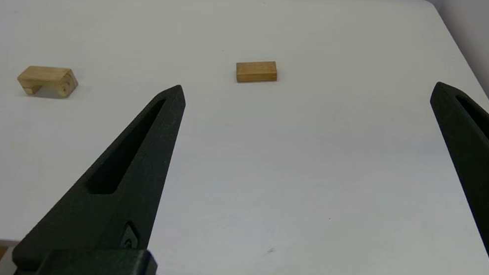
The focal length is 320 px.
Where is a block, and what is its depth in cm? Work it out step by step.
Position in the image: (253, 71)
Edges: (236, 72), (276, 70)
Size in the image = √((276 − 236)² + (72 − 70)²) = 40 px
True size ≈ 5.6 cm
Depth = focal length × true size / size in the image = 320 × 5.6 / 40 = 44.8 cm
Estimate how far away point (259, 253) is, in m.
0.284
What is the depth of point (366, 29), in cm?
56.1
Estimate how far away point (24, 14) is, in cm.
59.1
